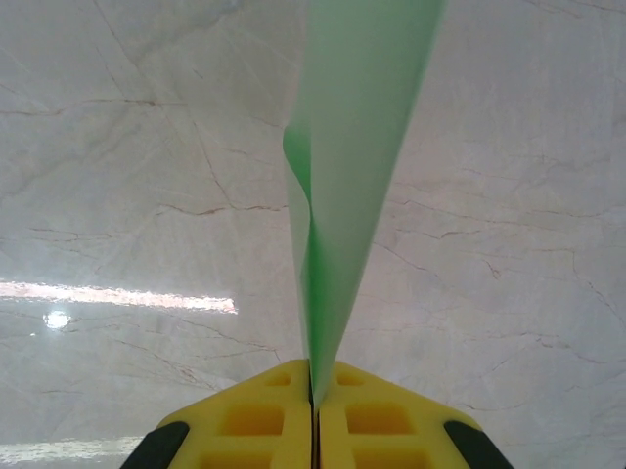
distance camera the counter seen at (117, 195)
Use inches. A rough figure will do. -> The counter seen at (117, 195) has a depth from the camera of 7in.
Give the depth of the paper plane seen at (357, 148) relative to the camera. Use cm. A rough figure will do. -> The range from the camera to the paper plane seen at (357, 148) is 14cm.
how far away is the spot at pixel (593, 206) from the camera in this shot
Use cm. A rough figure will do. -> Measured from the camera, the spot at pixel (593, 206) is 26cm away.
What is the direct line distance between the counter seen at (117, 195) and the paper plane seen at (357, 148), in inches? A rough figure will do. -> The counter seen at (117, 195) and the paper plane seen at (357, 148) sit about 4in from each other.
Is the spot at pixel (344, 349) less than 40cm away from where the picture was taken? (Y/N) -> Y
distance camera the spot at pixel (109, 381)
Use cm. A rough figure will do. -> The spot at pixel (109, 381) has a depth from the camera of 20cm.
